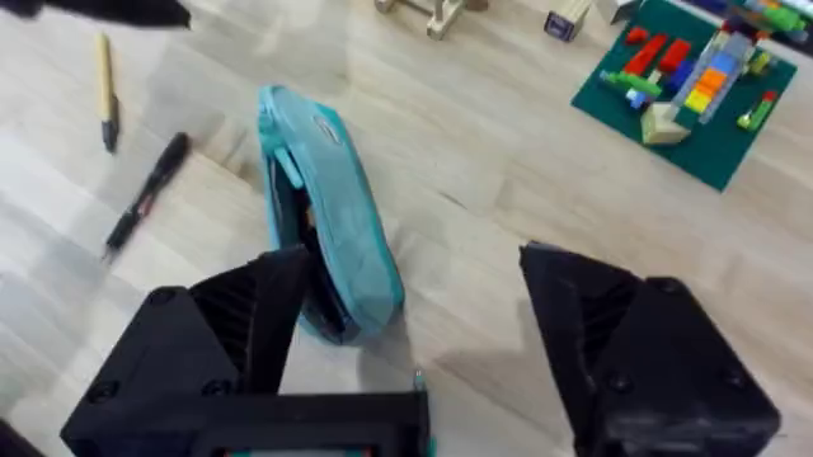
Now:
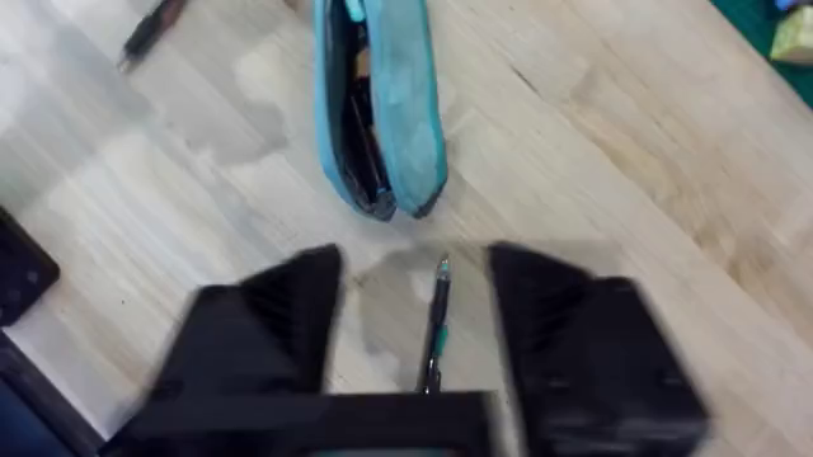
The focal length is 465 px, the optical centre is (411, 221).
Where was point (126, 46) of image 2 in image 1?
[107, 242]
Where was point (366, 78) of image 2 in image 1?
[314, 228]
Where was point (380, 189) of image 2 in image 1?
[345, 319]
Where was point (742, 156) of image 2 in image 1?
[649, 224]
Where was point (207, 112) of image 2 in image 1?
[184, 283]
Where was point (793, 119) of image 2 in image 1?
[679, 186]
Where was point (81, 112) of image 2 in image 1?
[70, 307]
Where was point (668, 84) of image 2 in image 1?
[570, 179]
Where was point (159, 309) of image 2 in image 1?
out of view
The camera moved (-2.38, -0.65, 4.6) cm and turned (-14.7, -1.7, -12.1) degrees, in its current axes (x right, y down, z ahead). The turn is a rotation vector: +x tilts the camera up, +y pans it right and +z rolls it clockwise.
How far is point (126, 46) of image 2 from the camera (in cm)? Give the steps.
Same point in image 1: (107, 242)
Lens distortion: small
Corrected for the turn = (107, 242) rotated by (14.7, 1.7, 12.1) degrees = (130, 58)
Parallax in y = 58 − 46 = 12 px
Pixels from centre = 58 − 221 = -163 px
Depth = (focal length × move down − pixels from centre × move ahead) ÷ parallax = (465 × (-0.65) − (-163) × 4.6) ÷ 12 = (-302.25 − (-749.8)) ÷ 12 = 447.55 ÷ 12 = 37.3 cm
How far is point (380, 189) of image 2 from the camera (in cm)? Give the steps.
Same point in image 1: (345, 319)
Lens distortion: small
Corrected for the turn = (345, 319) rotated by (14.7, 1.7, 12.1) degrees = (354, 185)
Parallax in x = 354 − 380 = -26 px
Pixels from centre = 354 − 411 = -57 px
Depth = (focal length × move right − pixels from centre × move ahead) ÷ parallax = (465 × (-2.38) − (-57) × 4.6) ÷ (-26) = (-1106.7 − (-262.2)) ÷ (-26) = -844.5 ÷ (-26) = 32.5 cm
